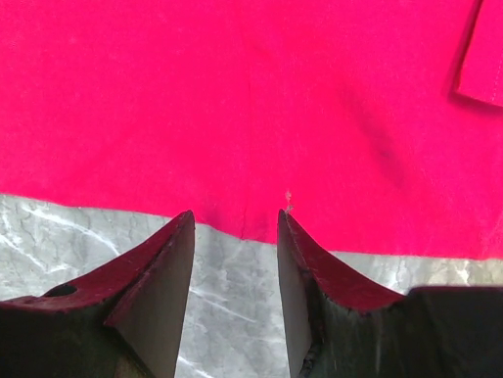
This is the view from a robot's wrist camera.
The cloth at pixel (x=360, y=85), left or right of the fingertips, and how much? Right 5.4 centimetres.
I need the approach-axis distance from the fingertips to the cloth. About 5.6 centimetres.
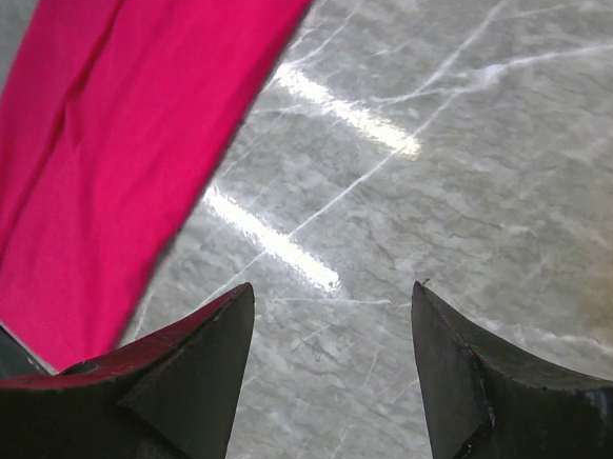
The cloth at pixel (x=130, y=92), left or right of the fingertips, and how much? Left 18.3 centimetres.
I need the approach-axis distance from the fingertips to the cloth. About 24.6 centimetres.
